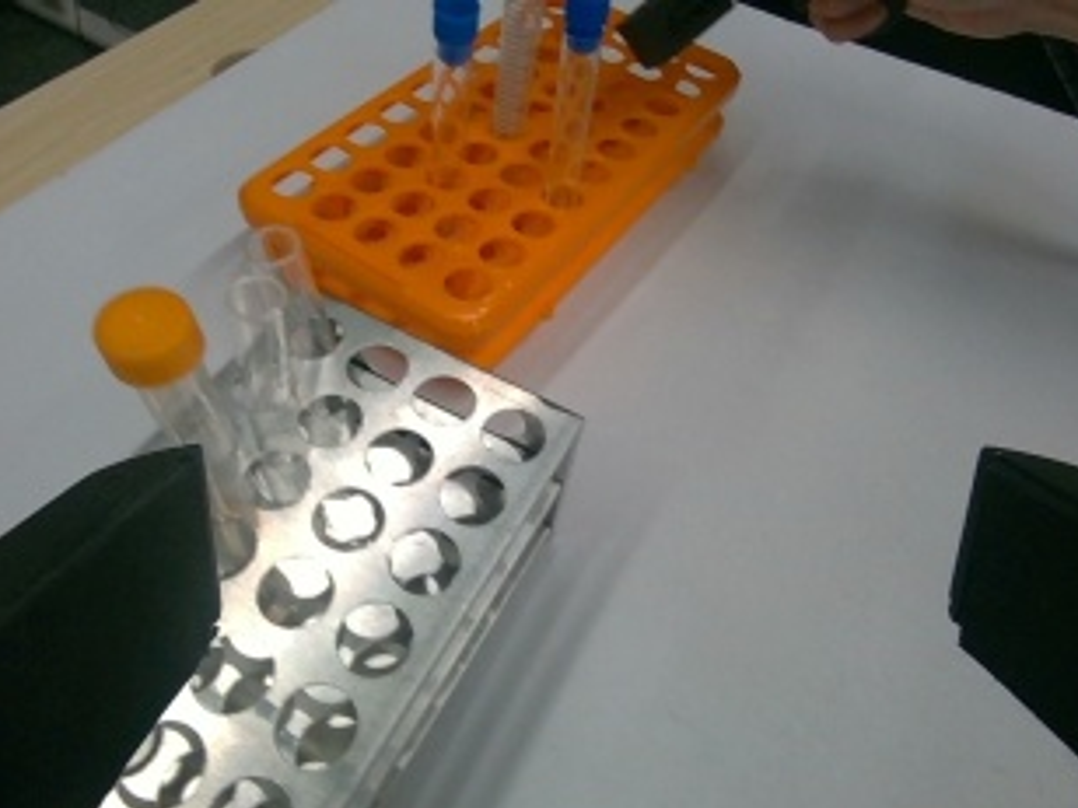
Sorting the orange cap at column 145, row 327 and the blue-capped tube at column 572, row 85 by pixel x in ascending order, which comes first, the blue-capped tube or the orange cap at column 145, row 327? the orange cap
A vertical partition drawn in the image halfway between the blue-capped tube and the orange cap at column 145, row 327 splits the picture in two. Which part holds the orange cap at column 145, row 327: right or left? left
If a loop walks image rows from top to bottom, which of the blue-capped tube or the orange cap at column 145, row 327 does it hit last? the orange cap
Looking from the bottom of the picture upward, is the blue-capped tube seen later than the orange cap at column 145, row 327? yes
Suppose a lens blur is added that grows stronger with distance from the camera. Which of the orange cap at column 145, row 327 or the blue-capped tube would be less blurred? the orange cap
